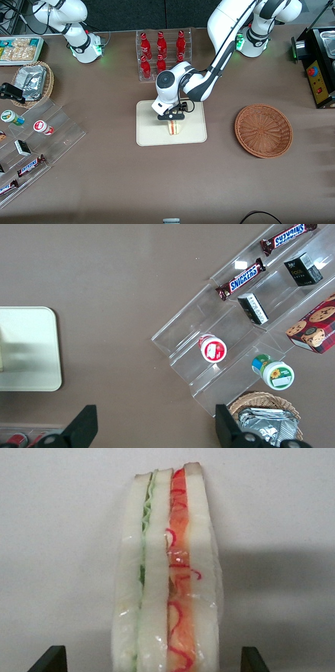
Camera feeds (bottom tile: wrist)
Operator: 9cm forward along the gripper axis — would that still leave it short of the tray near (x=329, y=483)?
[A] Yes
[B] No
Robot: [B]
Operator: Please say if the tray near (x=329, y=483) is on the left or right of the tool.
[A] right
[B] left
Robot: [A]
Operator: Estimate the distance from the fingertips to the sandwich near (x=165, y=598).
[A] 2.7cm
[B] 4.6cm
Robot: [B]
